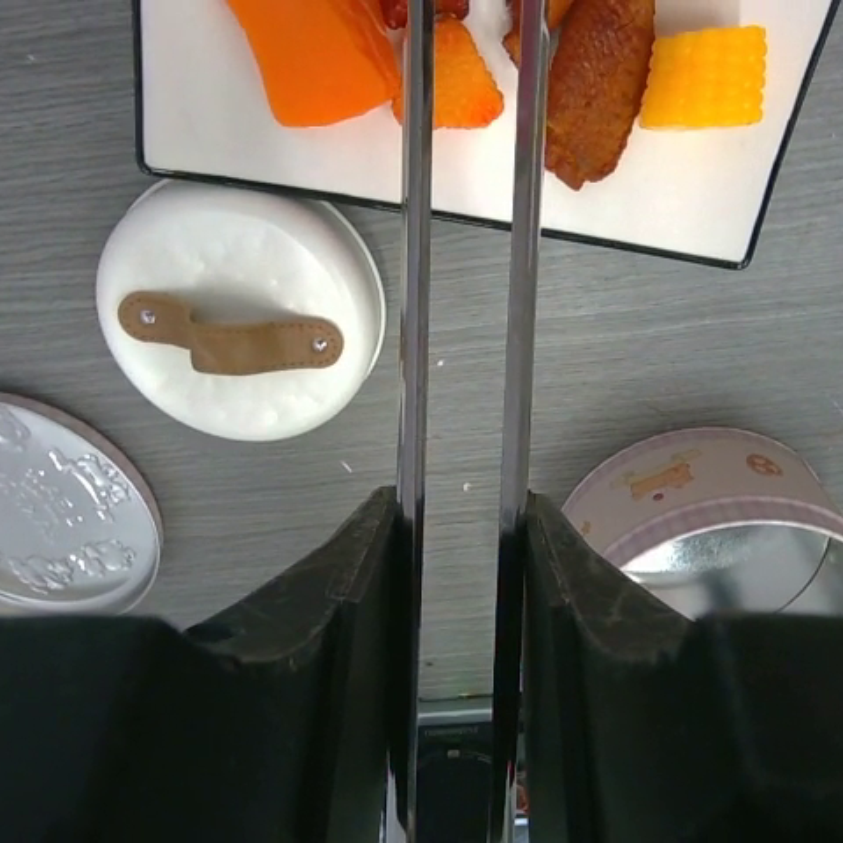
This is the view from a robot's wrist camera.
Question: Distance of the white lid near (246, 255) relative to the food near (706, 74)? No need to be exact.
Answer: about 16 cm

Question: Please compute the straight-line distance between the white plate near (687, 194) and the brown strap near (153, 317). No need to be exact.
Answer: about 20 cm

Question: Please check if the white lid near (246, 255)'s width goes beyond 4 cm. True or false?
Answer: true

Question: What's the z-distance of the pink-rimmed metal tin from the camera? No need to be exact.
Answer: about 26 cm

